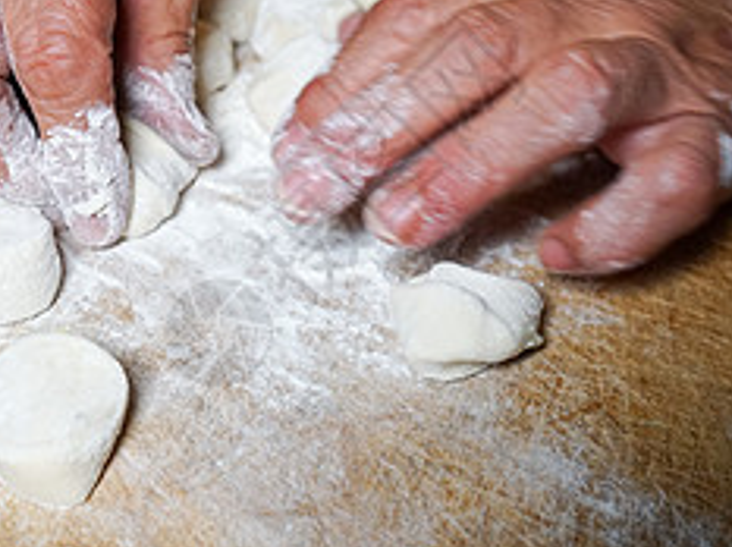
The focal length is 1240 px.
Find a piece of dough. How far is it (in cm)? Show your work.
Position in the image: (51, 416)
Endpoints: (36, 501), (67, 337)
Apparent span = √((67 − 36)² + (501 − 337)²) = 167 px
True span ≈ 3.5 cm
Depth = focal length × true span ÷ apparent span = 1240 × 3.5 ÷ 167 = 26.0 cm
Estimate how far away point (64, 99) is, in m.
0.28
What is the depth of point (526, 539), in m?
0.26
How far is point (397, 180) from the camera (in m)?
0.28
